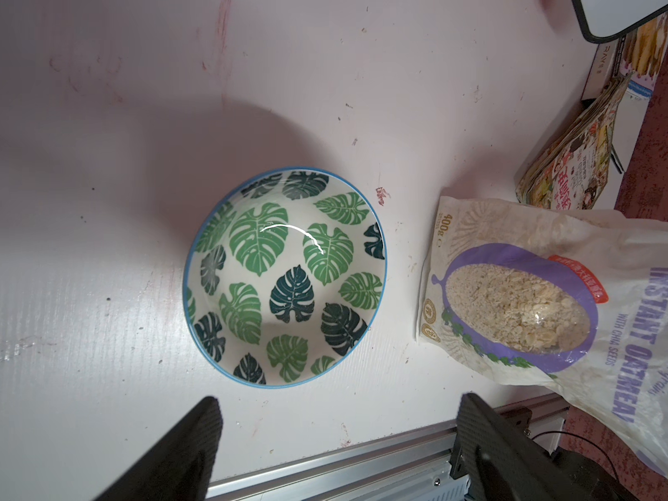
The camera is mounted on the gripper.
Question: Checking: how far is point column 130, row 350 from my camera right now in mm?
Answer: 174 mm.

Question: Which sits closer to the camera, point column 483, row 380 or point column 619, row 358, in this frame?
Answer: Point column 619, row 358.

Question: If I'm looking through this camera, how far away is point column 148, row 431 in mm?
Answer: 187 mm.

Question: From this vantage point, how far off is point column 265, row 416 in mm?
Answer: 230 mm.

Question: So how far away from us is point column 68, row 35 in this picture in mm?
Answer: 137 mm.

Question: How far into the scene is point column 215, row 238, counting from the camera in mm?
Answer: 146 mm.

